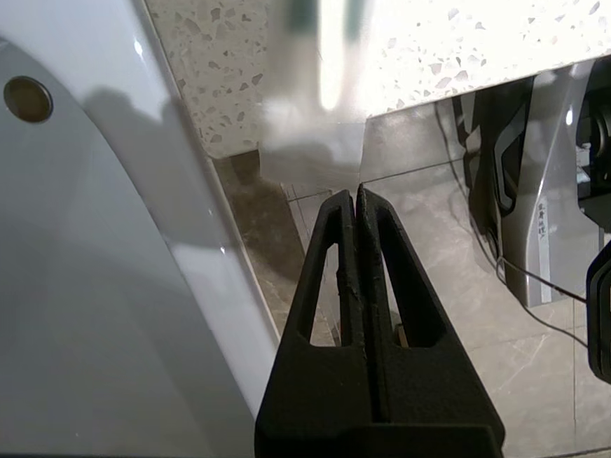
the surface at (434, 178) camera depth	43.6 in
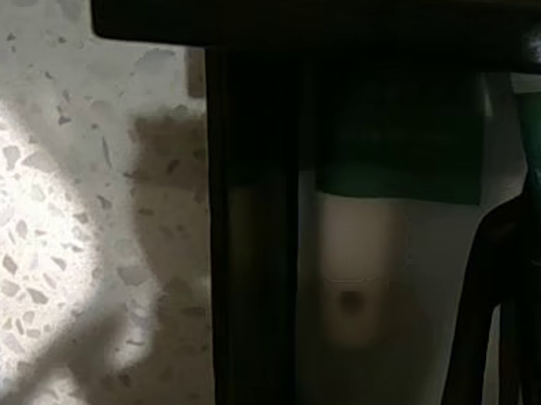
the surface at (414, 182) camera depth	5.7 in
